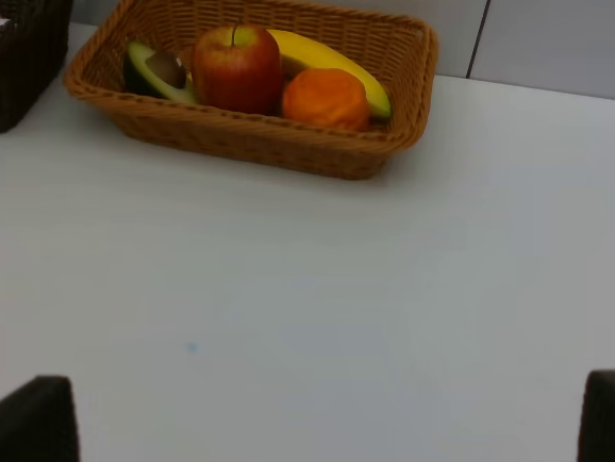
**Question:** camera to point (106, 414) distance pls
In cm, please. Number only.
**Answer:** 40.0

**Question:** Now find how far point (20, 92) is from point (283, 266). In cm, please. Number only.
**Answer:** 28.1

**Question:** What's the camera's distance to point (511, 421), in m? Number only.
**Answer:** 0.411

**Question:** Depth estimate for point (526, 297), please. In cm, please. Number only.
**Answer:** 48.2

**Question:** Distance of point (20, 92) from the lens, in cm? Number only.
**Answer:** 56.2

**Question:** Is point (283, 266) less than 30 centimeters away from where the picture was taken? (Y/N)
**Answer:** N

